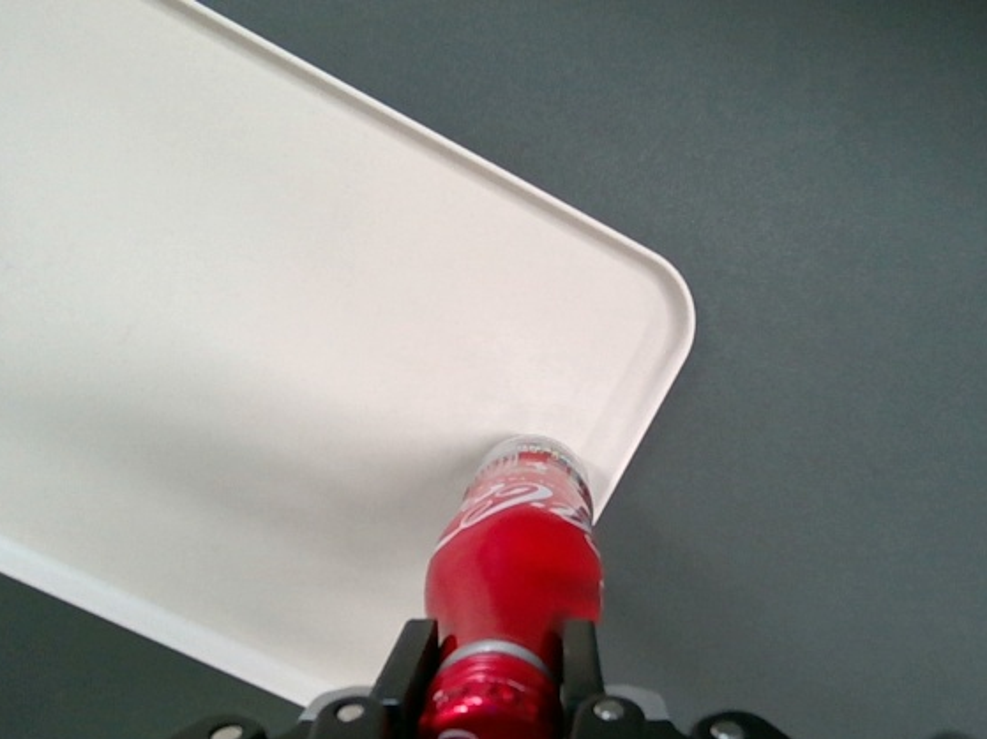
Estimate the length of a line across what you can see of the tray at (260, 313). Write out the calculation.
Actual size ~ 26.8 cm
Edges: (89, 610), (366, 100)
Apparent size = sqrt((366 - 89)**2 + (610 - 100)**2) = 580 px
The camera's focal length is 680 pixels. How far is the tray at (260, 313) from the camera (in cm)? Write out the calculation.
Depth = focal length * actual size / apparent size = 680 * 26.8 / 580 = 31.4 cm
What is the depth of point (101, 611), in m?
0.320
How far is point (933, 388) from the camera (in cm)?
32.6
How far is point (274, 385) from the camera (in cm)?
30.7
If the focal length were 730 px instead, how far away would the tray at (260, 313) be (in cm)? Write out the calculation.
Depth = focal length * actual size / apparent size = 730 * 26.8 / 580 = 33.7 cm
